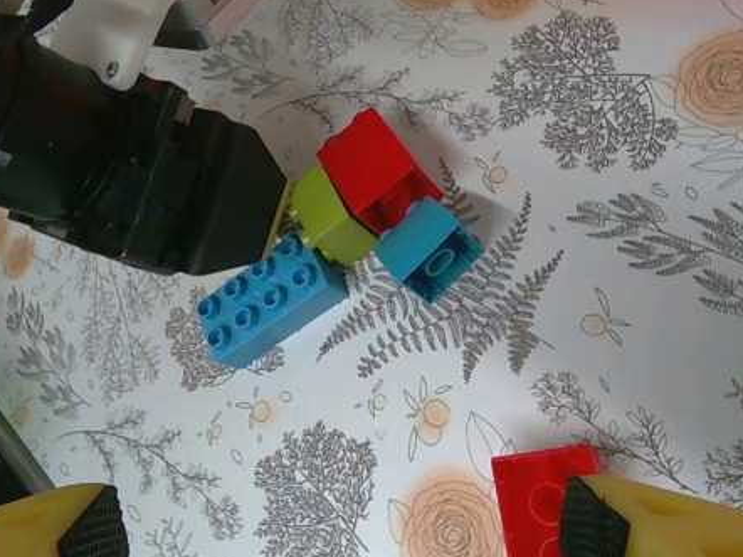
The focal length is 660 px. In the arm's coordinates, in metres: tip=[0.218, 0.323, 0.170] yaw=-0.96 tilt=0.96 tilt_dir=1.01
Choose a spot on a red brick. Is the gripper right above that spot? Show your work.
Red brick: pixel (532, 529)
Going straight down, the gripper lands at: (553, 525)
Error right in the image ≈ -0.007 m
Error up in the image ≈ -0.001 m
Image right, in the arm's axes = (cos(yaw), sin(yaw)) = (cos(-0.96), sin(-0.96)) = (0.574, -0.819)
Image up, in the arm's axes = (-sin(yaw), cos(yaw)) = (0.819, 0.574)
Move = error right × image right + error up × image up = -0.007 × (0.574, -0.819) + (-0.001) × (0.819, 0.574) = (-0.005, 0.005) m
New position = tip + move = (0.218, 0.323) + (-0.005, 0.005) = (0.213, 0.328) m
Distance to move = √((-0.005)² + 0.005²) = 0.007 m
Lined up (within 0.02 m)? 0.007 < 0.02, so yes
